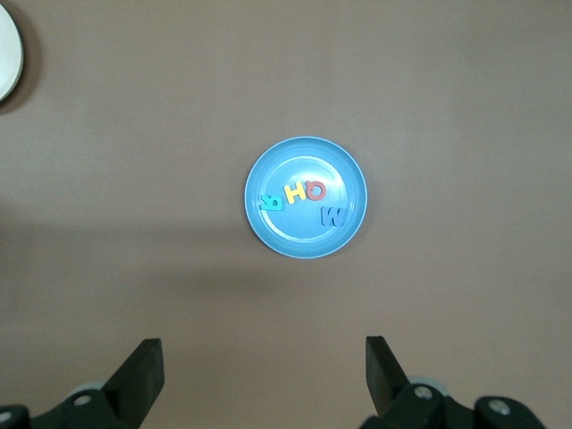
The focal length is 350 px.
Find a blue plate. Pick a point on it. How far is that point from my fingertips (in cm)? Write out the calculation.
Where the fingertips would meet: pixel (265, 341), depth: about 16.4 cm
Blue plate: pixel (305, 191), depth: about 57.3 cm
Ahead = object depth - fingertip depth = 57.3 - 16.4 = 40.9 cm
Right of the fingertips: about 3.9 cm
Down from the fingertips: about -10.0 cm
Total distance = sqrt(ahead^2 + right^2 + down^2) = sqrt(40.9^2 + 3.9^2 + (-10.0)^2) = 42.3 cm
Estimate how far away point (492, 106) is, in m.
0.560
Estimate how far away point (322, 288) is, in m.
0.592
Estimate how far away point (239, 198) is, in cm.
58.4
